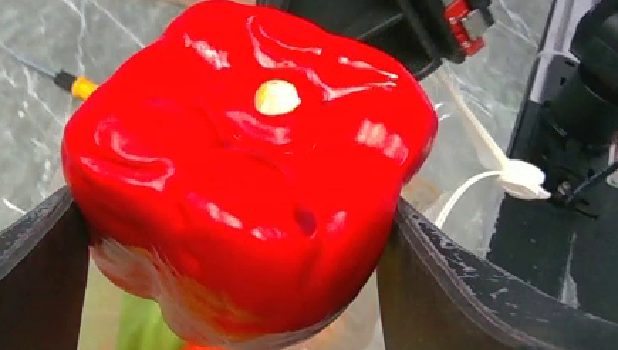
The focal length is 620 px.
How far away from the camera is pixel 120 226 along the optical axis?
119 millimetres

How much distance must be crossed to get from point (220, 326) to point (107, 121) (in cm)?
4.6

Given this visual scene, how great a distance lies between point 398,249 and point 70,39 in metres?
0.483

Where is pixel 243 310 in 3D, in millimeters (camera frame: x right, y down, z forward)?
(-12, 25, 115)

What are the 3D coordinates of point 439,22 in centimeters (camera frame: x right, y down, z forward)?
(4.3, -5.1, 20.3)

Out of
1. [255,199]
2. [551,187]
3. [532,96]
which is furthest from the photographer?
[532,96]

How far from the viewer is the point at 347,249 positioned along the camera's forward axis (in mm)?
115

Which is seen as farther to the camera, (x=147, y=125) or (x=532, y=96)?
(x=532, y=96)

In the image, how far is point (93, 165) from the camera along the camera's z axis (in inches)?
4.44

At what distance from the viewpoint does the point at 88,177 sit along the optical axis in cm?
11.4

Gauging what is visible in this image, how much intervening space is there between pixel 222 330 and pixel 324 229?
1.24 inches

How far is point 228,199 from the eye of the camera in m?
0.109

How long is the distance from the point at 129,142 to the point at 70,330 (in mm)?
39

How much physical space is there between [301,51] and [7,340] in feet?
0.254

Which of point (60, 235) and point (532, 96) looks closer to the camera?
point (60, 235)

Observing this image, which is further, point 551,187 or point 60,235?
point 551,187

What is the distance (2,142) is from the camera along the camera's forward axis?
1.458 ft

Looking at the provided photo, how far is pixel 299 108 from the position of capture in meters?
0.123

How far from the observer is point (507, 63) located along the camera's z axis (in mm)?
642

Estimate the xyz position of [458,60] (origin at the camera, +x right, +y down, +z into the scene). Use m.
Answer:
(0.051, -0.040, 0.215)

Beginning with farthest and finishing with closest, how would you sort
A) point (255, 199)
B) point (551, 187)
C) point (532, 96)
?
1. point (532, 96)
2. point (551, 187)
3. point (255, 199)

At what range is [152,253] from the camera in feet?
0.389

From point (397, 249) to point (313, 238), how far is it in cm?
2.0
